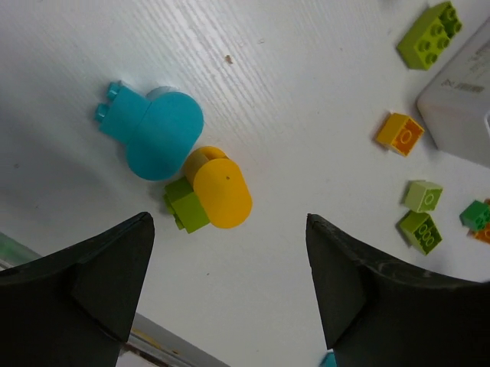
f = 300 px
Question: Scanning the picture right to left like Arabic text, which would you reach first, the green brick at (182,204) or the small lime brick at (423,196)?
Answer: The small lime brick

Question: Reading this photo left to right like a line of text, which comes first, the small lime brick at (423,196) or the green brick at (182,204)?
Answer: The green brick

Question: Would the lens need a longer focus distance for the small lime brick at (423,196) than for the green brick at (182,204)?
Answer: Yes

